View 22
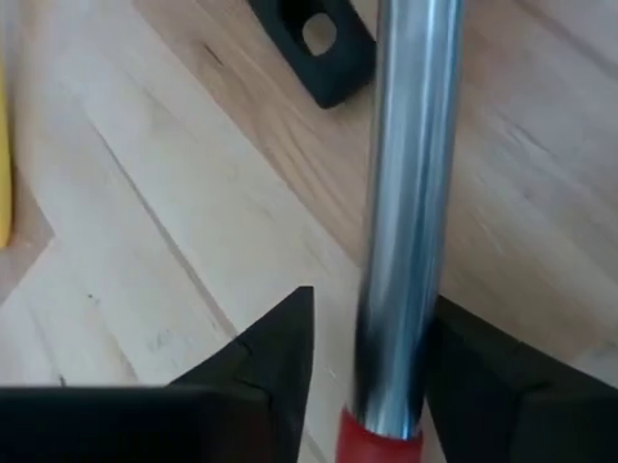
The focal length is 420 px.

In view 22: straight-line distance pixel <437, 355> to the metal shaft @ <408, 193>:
3.4 cm
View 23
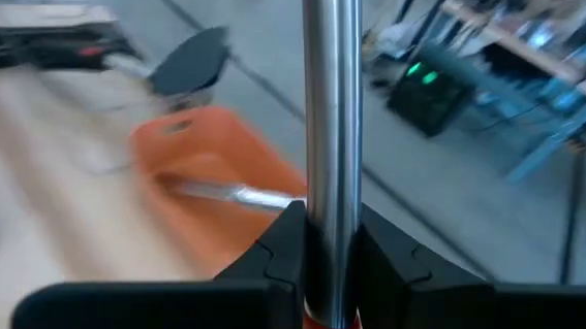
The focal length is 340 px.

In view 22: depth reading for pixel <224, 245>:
13.4 cm
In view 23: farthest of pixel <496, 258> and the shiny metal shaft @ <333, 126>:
pixel <496, 258>
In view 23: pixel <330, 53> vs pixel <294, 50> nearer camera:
pixel <330, 53>
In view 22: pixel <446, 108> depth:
7.6 cm
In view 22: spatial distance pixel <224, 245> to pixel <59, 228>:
7.9 cm
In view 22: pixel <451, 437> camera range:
7.9 cm
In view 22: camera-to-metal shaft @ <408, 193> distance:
7.7 cm
